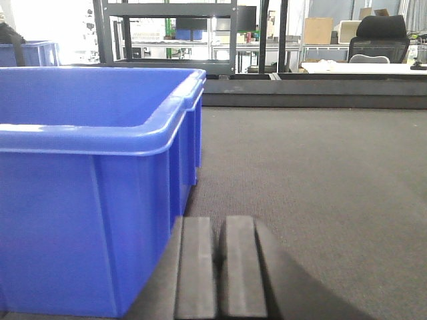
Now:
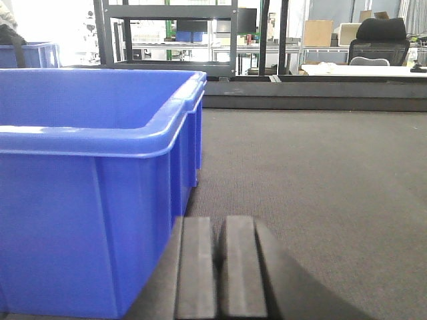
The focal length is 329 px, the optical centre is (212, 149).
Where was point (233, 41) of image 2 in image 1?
[233, 38]
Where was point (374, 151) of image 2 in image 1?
[374, 148]
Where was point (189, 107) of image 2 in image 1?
[188, 104]
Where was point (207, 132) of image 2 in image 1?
[207, 130]
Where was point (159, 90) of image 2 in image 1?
[159, 88]
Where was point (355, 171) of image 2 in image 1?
[355, 168]
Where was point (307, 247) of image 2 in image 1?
[307, 244]
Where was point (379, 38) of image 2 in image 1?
[379, 35]
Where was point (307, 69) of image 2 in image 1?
[307, 67]
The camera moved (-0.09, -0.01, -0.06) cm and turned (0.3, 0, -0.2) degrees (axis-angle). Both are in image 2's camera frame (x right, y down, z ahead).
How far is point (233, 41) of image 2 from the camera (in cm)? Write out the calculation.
Match in image 1: (233, 38)
Lens distortion: small
Without the rotation = (233, 38) rotated by (-0.3, 0, 0.2) degrees = (233, 40)
Parallax in y = 40 - 41 = -1 px, too small to triangulate
Depth by eye ≈ 170.4 cm
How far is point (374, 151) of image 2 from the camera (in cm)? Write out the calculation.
Match in image 1: (374, 148)
Lens distortion: small
Without the rotation = (374, 148) rotated by (-0.3, 0, 0.2) degrees = (374, 150)
Parallax in y = 150 - 151 = -1 px, too small to triangulate
Depth by eye ≈ 67.5 cm
